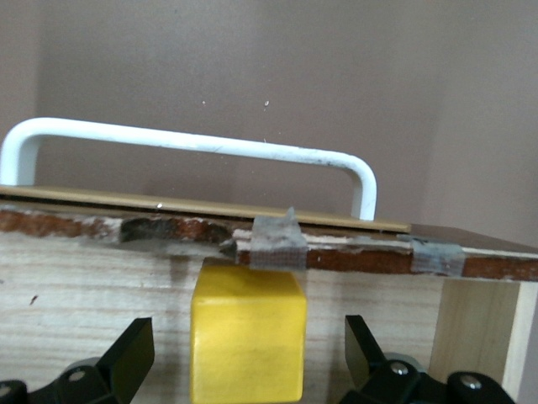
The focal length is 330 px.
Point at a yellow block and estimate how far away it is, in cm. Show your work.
Pixel: (247, 313)
Endpoints: (190, 334), (304, 335)
Span in the image = √((304 - 190)² + (335 - 334)²) = 114 px
True span ≈ 4.8 cm
Distance = focal length × true span / span in the image = 330 × 4.8 / 114 = 13.9 cm
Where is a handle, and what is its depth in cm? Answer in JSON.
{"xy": [23, 139], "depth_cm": 13.5}
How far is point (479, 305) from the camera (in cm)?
16.9
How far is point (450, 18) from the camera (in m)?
0.29
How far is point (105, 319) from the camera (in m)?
0.18
